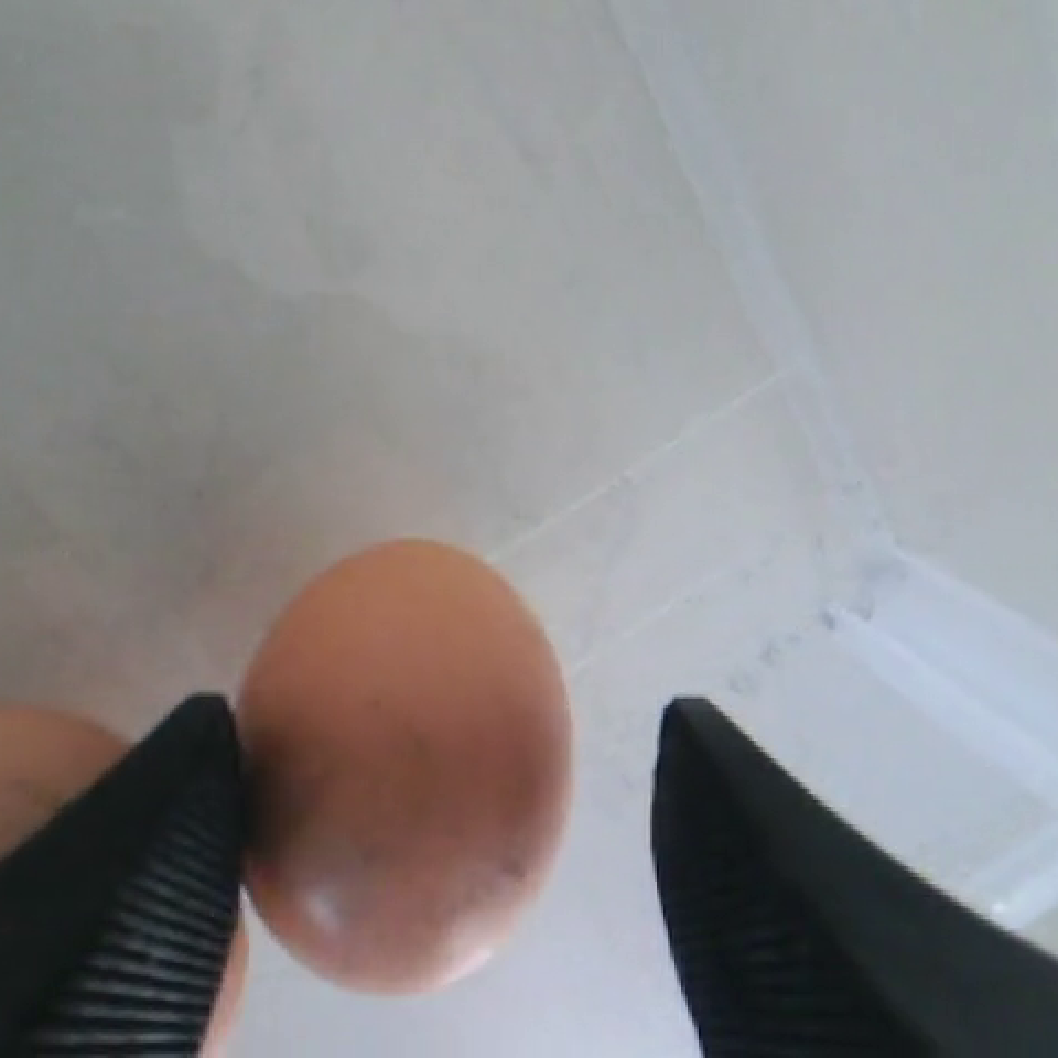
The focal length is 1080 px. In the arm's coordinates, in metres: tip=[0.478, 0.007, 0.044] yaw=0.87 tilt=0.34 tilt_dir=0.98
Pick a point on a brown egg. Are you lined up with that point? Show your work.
Brown egg: pixel (404, 706)
Going straight down, the gripper lands at: (452, 772)
Offset right in the image ≈ -0.006 m
Offset up in the image ≈ 0.008 m
Image right, in the arm's axes = (cos(yaw), sin(yaw)) = (cos(0.87), sin(0.87)) = (0.645, 0.764)
Image up, in the arm's axes = (-sin(yaw), cos(yaw)) = (-0.764, 0.645)
Move = offset right · image right + offset up · image up = -0.006 · (0.645, 0.764) + 0.008 · (-0.764, 0.645) = (-0.010, 0.001) m
New position = tip + move = (0.478, 0.007) + (-0.010, 0.001) = (0.468, 0.008) m
Distance to move = √((-0.010)² + 0.001²) = 0.010 m
Lined up (within 0.02 m)? 0.010 < 0.02, so yes
